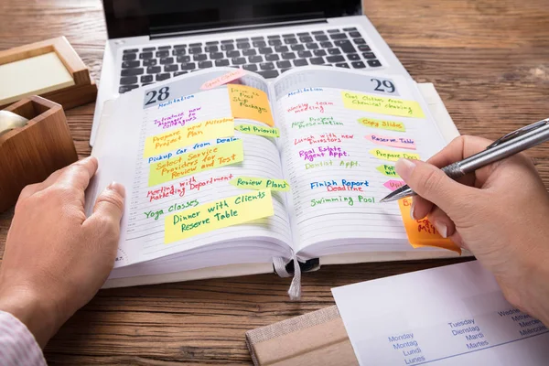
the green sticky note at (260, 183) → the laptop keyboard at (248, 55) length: 22.0 cm
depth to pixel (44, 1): 85.7 cm
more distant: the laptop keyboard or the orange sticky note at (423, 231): the laptop keyboard
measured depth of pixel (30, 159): 56.5 cm
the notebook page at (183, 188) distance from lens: 54.8 cm
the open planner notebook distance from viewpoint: 55.6 cm
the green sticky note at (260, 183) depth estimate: 54.4 cm
